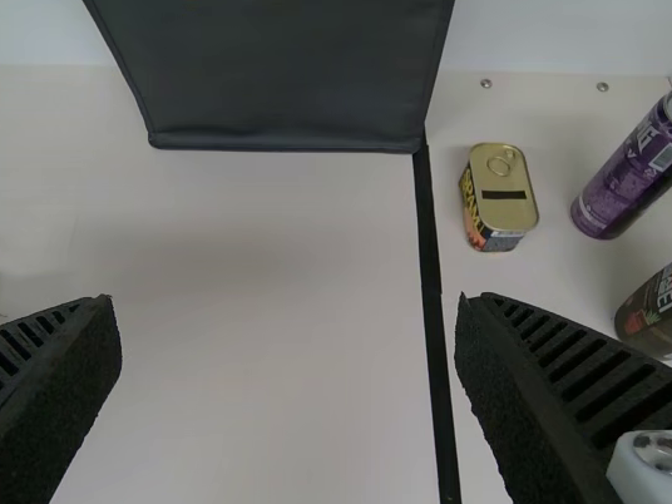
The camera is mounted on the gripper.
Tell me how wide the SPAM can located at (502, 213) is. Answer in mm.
64 millimeters
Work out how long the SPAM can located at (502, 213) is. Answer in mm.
107 millimeters
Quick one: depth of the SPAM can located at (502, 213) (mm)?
455 millimeters
